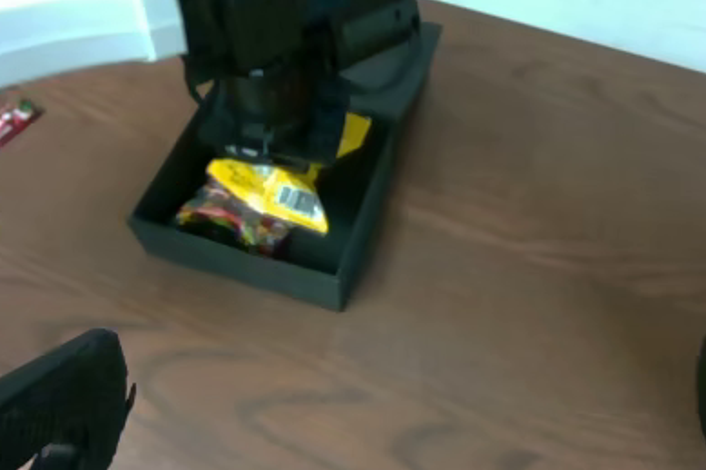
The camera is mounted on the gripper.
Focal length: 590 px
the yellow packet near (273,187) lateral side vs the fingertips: Left
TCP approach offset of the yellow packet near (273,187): 39cm
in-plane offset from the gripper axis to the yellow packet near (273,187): Left by 12cm, down by 17cm
